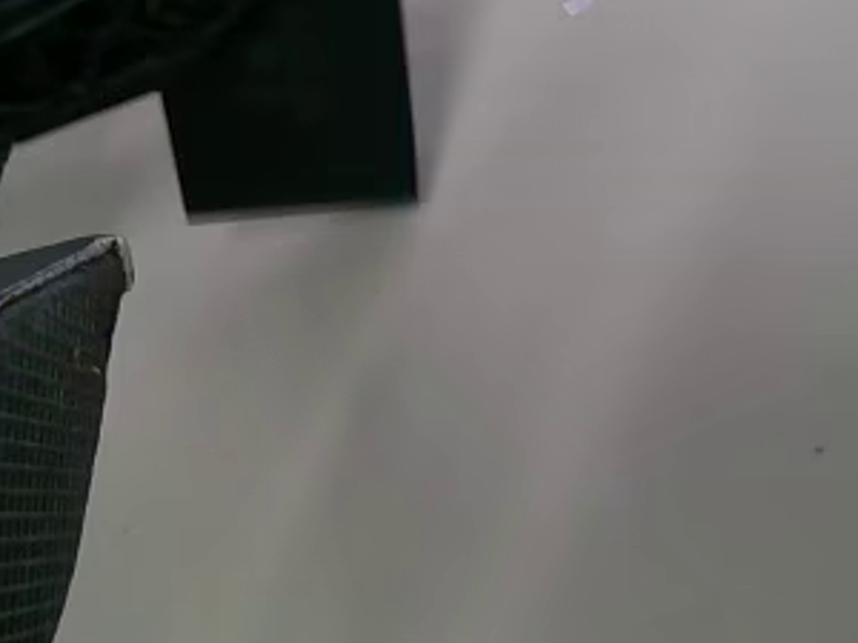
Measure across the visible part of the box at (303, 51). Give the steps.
Physical size: about 3.4 cm
Edges: (200, 60), (405, 43)
Size in pixels = sqrt((405 - 200)^2 + (60 - 43)^2) = 206 px
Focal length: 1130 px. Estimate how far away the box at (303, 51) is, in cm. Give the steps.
Distance from the camera = focal length * physical size / size in pixels = 1130 * 3.4 / 206 = 18.7 cm
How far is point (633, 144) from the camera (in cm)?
22.3
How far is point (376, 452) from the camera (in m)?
0.20
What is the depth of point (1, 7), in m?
0.17
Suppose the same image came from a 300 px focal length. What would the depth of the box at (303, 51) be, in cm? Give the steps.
Distance from the camera = focal length * physical size / size in pixels = 300 * 3.4 / 206 = 5.0 cm
